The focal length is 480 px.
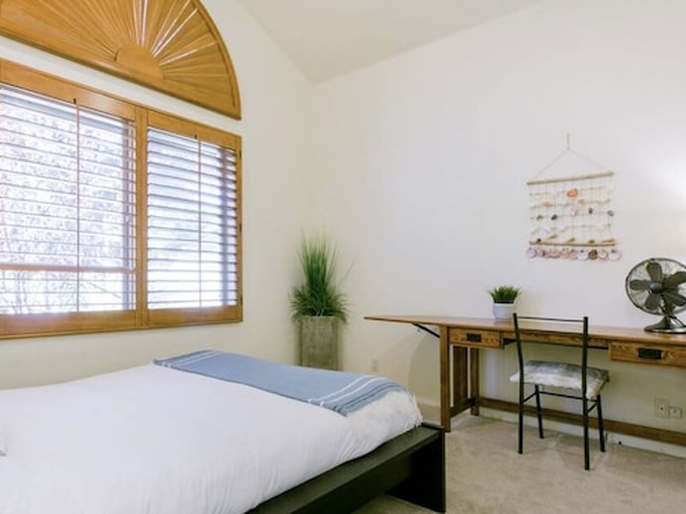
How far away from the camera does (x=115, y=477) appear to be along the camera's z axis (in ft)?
4.06

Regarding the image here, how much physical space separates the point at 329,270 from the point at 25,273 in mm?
2552

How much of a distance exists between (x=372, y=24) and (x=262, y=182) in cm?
159

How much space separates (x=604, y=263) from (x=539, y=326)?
63 centimetres

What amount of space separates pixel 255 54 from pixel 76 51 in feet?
5.43

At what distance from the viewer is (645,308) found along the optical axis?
2.90m

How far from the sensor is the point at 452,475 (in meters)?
2.56

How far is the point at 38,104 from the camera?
2782 mm

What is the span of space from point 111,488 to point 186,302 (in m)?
2.49

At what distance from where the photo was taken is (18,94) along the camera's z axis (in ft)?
8.87

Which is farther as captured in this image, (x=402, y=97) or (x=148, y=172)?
(x=402, y=97)

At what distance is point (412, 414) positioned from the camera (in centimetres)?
223

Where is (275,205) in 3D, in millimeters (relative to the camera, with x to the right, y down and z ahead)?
(-628, -470, 4366)

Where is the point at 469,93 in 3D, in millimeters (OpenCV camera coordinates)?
(976, -1277, 3814)

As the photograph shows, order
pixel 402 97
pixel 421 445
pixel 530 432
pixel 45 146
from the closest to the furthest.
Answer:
pixel 421 445 < pixel 45 146 < pixel 530 432 < pixel 402 97

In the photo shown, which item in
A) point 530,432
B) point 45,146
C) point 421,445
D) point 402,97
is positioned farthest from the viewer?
point 402,97

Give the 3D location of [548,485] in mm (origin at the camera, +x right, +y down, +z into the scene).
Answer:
(1017, 1141, 2484)

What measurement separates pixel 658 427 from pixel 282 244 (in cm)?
305

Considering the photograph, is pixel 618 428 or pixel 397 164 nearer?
pixel 618 428

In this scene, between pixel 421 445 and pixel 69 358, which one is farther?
pixel 69 358

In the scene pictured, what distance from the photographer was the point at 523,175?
3561 millimetres

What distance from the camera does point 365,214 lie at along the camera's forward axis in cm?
438

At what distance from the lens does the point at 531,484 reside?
249 centimetres
